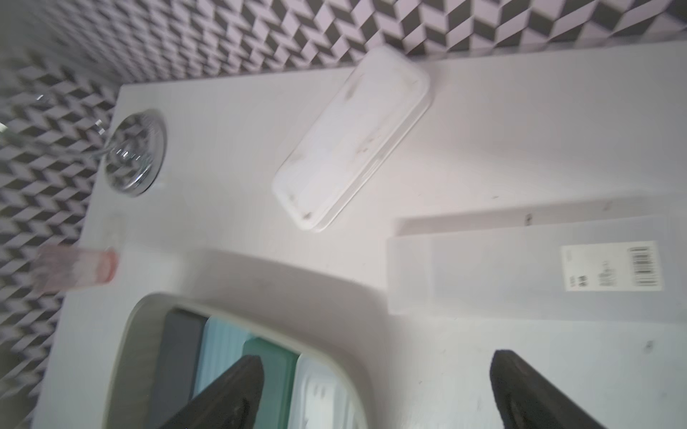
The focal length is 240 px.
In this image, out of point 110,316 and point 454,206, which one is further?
point 110,316

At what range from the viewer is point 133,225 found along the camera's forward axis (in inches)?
16.76

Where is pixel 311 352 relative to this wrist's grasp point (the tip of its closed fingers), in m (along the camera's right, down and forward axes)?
(-0.040, 0.059, 0.119)

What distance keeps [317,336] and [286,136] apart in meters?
0.24

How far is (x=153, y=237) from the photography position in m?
0.40

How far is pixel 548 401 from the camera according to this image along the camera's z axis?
0.06 meters

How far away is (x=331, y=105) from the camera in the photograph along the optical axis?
11.12 inches

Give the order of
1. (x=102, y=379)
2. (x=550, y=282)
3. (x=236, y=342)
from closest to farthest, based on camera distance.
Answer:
(x=550, y=282) → (x=236, y=342) → (x=102, y=379)

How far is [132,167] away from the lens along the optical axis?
0.44m

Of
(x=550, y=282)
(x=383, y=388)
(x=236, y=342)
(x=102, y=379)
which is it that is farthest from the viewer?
(x=102, y=379)

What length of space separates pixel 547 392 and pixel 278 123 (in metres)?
0.36

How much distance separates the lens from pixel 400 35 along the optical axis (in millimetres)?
276

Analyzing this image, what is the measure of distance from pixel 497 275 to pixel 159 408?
431mm

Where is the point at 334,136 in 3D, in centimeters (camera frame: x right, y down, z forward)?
(-1.8, -8.8, 27.3)

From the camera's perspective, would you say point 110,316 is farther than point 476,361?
Yes

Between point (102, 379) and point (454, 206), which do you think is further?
point (102, 379)

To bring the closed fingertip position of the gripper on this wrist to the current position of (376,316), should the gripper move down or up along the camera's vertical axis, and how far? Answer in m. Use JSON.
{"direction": "down", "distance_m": 0.044}

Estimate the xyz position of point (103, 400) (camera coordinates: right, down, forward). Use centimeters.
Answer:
(-40.3, 27.5, 39.1)

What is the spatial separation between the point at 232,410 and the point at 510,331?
0.23 meters

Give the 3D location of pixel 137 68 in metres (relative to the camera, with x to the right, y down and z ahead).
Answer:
(-0.443, -0.293, 0.497)

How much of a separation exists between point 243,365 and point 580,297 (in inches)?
9.93

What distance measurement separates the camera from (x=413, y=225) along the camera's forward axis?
253 mm

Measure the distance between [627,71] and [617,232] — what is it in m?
0.14

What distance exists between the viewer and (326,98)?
0.32 m

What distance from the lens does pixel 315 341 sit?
273 mm

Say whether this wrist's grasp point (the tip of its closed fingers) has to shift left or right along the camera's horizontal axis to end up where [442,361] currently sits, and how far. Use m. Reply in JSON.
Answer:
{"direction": "right", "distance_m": 0.080}

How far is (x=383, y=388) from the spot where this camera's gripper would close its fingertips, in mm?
183
